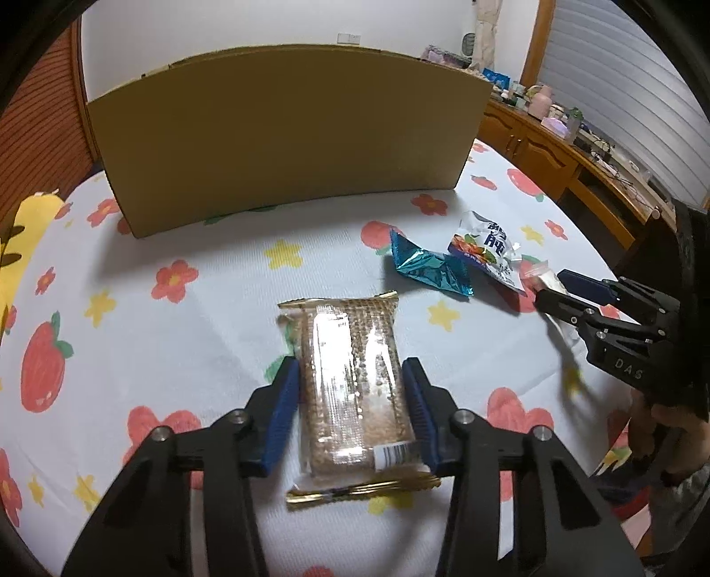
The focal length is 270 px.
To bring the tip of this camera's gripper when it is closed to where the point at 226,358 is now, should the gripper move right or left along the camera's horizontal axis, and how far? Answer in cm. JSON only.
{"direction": "left", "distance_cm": 6.3}

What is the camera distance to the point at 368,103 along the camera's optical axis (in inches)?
5.93

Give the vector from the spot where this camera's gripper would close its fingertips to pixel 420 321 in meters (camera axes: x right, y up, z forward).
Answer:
(0.039, 0.019, 0.022)

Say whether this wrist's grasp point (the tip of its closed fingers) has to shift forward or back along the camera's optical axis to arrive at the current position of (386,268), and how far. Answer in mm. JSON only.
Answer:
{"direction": "forward", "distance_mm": 43}

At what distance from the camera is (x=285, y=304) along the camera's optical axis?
0.14 m

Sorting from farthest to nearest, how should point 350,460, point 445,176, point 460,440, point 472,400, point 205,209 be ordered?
point 445,176, point 205,209, point 472,400, point 350,460, point 460,440

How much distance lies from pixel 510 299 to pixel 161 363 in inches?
8.86

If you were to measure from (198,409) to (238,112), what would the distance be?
16.5cm

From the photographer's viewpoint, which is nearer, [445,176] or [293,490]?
[293,490]

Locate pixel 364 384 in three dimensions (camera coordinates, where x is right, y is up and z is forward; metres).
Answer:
(0.005, -0.038, 0.109)

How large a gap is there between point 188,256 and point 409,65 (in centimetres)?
19.8

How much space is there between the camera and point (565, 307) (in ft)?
0.47

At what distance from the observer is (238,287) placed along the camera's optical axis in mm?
151

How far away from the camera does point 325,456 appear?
0.09m

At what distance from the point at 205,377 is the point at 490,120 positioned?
1737mm

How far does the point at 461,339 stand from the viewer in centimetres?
14.8

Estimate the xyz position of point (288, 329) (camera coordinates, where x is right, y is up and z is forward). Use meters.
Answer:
(-0.034, -0.019, 0.139)

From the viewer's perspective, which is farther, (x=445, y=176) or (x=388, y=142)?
(x=445, y=176)

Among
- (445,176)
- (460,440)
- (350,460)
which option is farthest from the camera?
(445,176)

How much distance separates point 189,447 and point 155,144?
16.7 cm

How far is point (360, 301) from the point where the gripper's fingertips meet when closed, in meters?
0.03

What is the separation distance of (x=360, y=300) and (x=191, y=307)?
0.320ft

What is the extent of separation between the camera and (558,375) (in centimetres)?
13.8

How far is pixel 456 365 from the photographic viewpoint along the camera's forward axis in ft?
0.45

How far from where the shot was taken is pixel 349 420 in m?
0.10

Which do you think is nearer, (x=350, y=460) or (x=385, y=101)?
(x=350, y=460)

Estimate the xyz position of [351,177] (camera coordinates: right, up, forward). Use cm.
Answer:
(-0.1, 9.2, 20.2)
